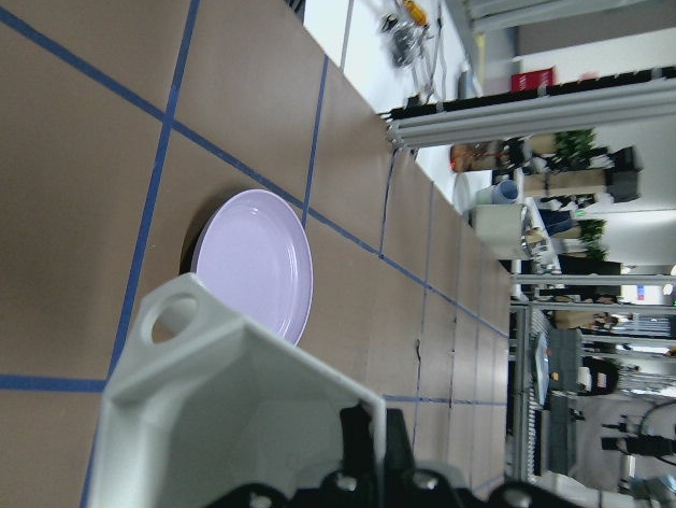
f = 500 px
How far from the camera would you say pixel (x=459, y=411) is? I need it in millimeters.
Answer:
1300
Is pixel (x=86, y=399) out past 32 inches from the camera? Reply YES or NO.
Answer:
NO.
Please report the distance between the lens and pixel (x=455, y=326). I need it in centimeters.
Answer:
127.6
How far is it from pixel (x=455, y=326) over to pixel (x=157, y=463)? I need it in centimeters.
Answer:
116.3
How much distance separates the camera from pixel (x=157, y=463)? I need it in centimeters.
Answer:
17.8
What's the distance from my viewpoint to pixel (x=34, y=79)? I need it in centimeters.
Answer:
35.0
